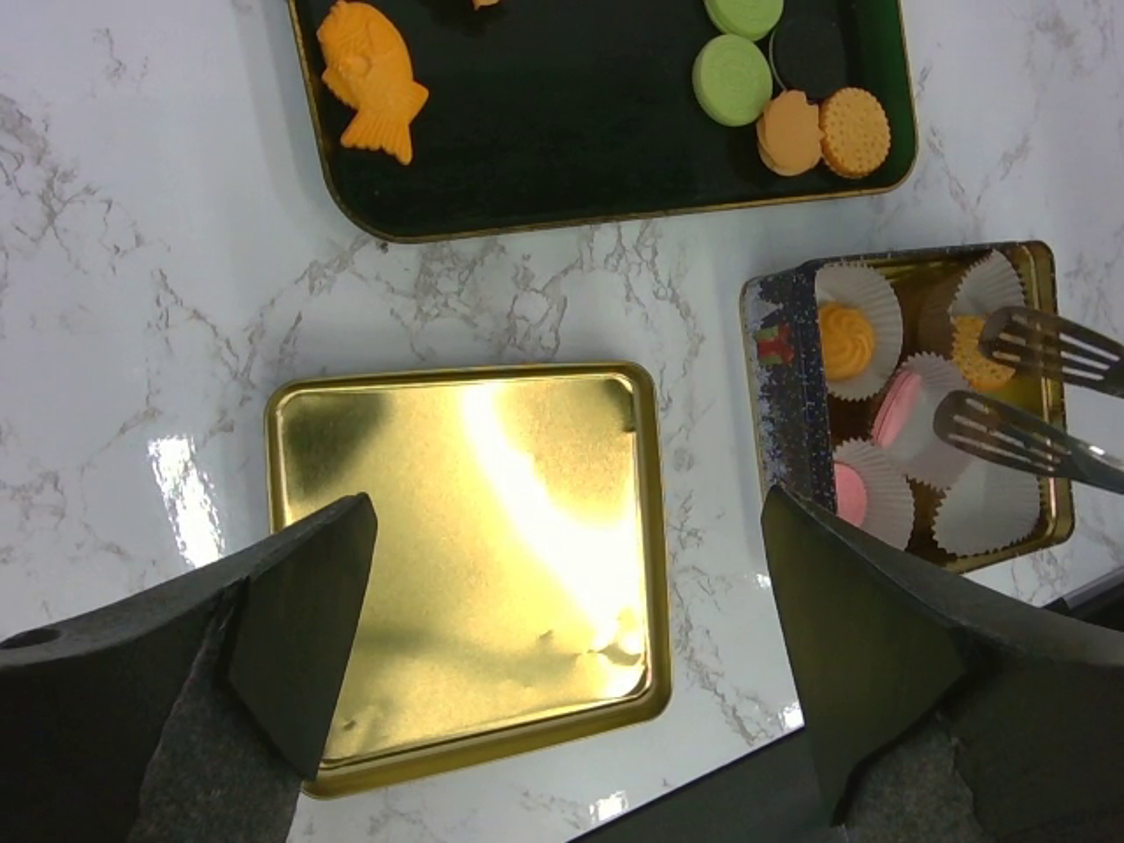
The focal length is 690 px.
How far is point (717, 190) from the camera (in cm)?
35.2
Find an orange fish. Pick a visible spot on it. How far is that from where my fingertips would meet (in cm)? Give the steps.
Where the fingertips would meet: pixel (564, 511), depth ≈ 14.9 cm
Orange fish: pixel (369, 74), depth ≈ 27.6 cm
Forward = object depth - fingertip depth = 27.6 - 14.9 = 12.7 cm
Right of the fingertips ≈ -8.0 cm
Down from the fingertips ≈ -16.1 cm
Straight-line distance = √(forward² + right² + down²) = √(12.7² + (-8.0)² + (-16.1)²) = 22.0 cm
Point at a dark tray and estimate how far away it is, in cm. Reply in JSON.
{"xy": [559, 118], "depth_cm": 32.1}
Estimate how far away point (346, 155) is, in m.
0.286
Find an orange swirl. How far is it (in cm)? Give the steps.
Position in the image: (845, 329)
Opposite edges: (843, 306), (853, 376)
Span in pixels = √((853 - 843)² + (376 - 306)²) = 71 px
Actual span ≈ 3.7 cm
Depth = focal length × actual span / span in pixels = 690 × 3.7 / 71 = 36.0 cm
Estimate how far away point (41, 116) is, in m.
0.252
